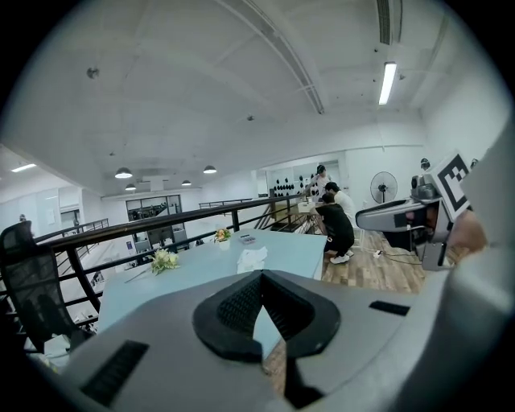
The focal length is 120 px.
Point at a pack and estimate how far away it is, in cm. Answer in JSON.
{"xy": [251, 260], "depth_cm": 52.0}
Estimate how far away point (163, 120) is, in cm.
228.9
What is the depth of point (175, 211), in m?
5.550
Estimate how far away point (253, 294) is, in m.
0.085
